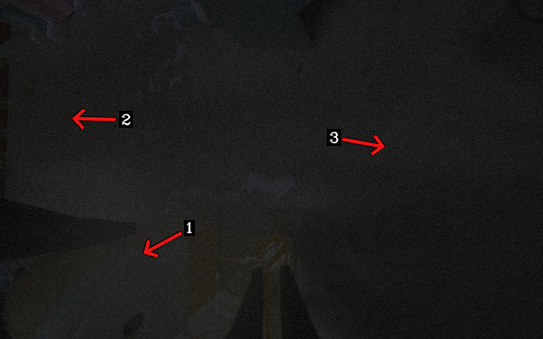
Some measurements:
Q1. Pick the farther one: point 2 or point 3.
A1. Point 2, I'd say.

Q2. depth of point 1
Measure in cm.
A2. Point 1 sits about 8.5 centimeters away.

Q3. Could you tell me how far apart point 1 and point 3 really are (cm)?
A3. It's about 11.9 centimeters.

